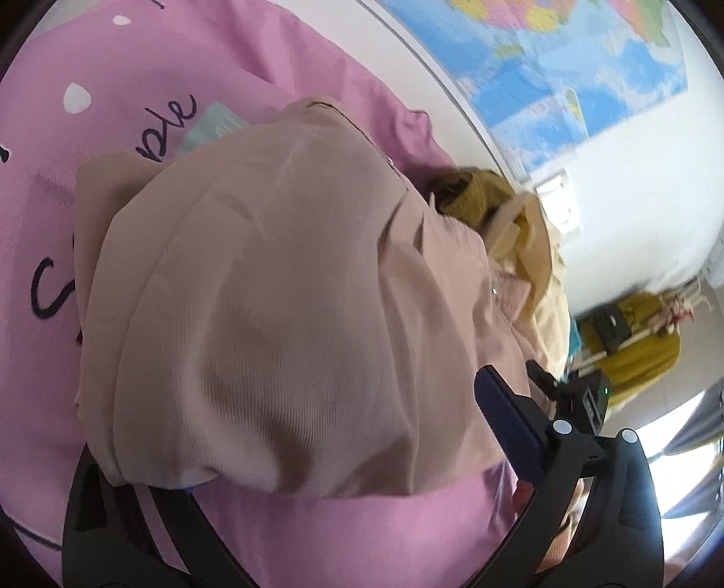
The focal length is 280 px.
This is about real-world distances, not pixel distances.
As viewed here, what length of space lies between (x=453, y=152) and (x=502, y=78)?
14.6 centimetres

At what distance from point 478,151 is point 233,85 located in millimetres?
351

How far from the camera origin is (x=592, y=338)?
33.64 inches

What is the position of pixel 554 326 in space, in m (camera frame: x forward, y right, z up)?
(0.358, 0.307, -0.050)

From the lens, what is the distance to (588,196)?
0.39 m

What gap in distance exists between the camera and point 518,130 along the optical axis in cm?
31.5

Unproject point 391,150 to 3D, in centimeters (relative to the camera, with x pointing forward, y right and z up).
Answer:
(34.6, 4.4, 19.9)

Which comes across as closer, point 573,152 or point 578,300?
point 573,152

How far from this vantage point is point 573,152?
32.3 centimetres

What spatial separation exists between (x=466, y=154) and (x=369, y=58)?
0.674 feet

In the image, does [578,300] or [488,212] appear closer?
[488,212]

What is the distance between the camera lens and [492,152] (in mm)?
358

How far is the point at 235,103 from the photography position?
0.16 meters

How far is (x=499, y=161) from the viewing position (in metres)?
0.37

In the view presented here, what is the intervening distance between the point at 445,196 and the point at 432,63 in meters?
0.20

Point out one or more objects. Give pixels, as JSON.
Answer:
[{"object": "bundled dusty-pink cotton garment", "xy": [281, 299]}, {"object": "pink bedsheet", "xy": [136, 91]}]

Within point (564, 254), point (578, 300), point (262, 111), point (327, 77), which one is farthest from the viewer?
point (578, 300)

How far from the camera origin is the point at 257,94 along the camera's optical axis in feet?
0.62
